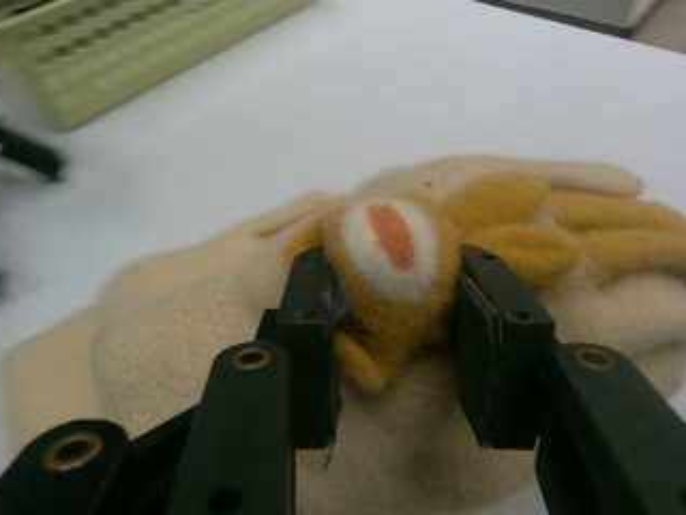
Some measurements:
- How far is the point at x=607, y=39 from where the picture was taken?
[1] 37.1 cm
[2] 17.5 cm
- 1
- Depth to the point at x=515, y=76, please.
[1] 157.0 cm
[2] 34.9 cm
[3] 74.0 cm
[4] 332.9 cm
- 2
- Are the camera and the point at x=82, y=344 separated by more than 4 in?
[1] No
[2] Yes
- 2
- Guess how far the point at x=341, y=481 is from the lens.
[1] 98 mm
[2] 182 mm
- 1
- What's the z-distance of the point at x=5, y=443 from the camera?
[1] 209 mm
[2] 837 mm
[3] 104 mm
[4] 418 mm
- 1
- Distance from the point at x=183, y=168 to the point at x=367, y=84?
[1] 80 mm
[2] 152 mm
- 2
